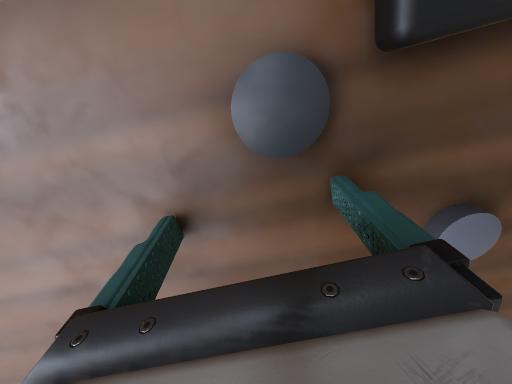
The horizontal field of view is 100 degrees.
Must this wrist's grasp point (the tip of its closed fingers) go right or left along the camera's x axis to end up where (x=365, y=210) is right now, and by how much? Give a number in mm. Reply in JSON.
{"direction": "right", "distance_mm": 54}

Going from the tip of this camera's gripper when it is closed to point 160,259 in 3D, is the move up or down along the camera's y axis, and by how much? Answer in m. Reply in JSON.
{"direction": "down", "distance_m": 0.027}

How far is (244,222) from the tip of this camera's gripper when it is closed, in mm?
13

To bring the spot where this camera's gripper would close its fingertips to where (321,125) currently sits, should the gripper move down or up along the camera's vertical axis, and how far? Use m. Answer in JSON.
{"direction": "up", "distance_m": 0.048}

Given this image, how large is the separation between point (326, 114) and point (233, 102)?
0.049 m

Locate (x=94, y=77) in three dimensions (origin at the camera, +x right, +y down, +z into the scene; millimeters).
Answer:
(-88, -62, 116)

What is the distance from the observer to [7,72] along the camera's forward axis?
11.4 cm

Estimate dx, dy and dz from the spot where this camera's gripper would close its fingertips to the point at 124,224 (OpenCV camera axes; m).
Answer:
(-0.093, 0.012, 0.003)

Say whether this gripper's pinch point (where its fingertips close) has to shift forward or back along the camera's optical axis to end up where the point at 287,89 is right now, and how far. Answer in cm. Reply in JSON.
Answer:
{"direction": "back", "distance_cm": 4.8}

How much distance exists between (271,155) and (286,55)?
49 millimetres

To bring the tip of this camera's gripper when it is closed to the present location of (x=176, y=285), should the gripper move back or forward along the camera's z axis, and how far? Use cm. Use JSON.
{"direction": "forward", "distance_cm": 3.0}

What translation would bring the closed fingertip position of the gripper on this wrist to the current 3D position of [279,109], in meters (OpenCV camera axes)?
(0.014, -0.054, -0.044)

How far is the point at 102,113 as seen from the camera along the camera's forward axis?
0.406 feet

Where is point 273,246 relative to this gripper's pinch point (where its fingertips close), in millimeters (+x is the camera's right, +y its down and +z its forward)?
(16, 31, 15)

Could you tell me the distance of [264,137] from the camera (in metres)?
0.114

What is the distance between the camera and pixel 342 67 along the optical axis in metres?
0.117

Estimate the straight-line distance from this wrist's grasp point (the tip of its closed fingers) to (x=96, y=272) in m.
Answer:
0.140

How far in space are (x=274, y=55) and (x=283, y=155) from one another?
4.9cm

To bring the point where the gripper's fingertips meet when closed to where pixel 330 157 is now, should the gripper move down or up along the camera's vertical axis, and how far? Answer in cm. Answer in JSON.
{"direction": "up", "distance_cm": 3.4}

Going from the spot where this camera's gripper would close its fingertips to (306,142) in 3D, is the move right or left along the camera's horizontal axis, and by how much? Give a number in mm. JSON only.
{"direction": "right", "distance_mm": 30}
